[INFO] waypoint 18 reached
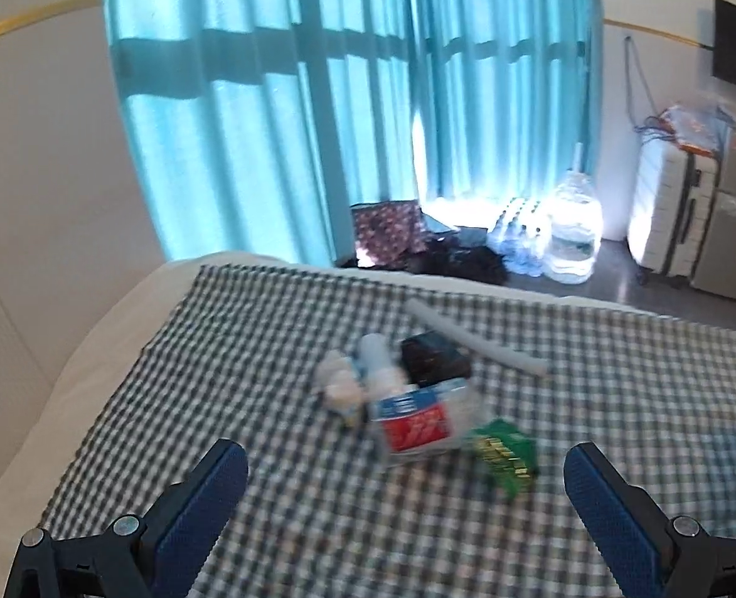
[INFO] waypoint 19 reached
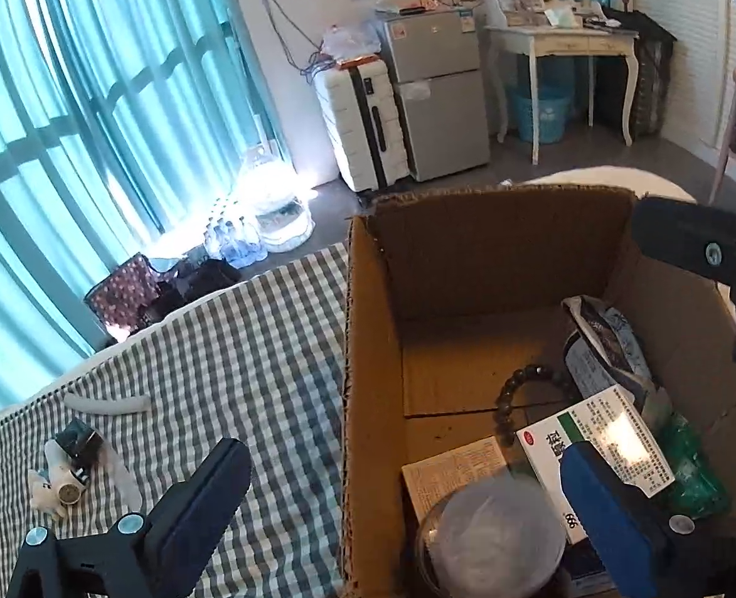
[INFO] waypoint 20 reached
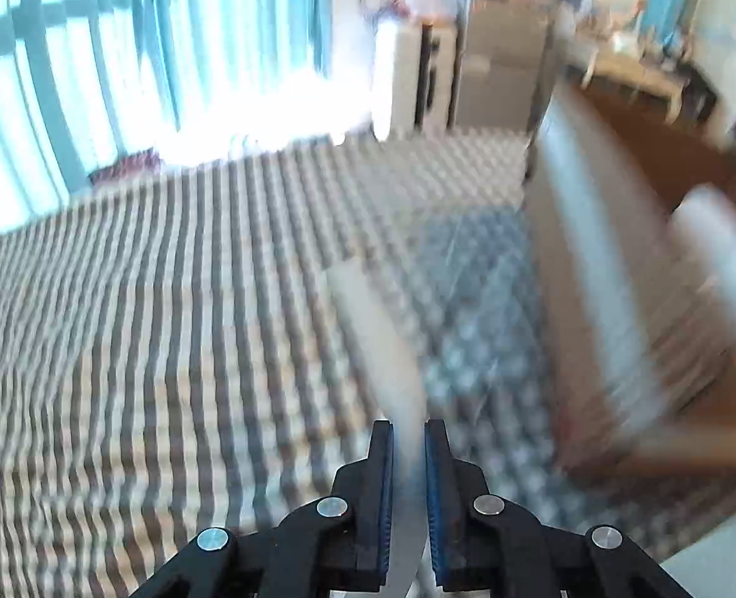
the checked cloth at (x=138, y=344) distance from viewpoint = 0.27 m.
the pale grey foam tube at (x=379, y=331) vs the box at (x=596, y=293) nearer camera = The pale grey foam tube.
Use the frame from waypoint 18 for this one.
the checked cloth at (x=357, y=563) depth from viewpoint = 0.25 m.
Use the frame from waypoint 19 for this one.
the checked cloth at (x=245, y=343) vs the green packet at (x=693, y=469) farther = The checked cloth.
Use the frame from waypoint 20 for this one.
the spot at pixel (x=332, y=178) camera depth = 0.40 m.
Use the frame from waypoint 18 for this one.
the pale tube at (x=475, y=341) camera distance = 0.41 m.
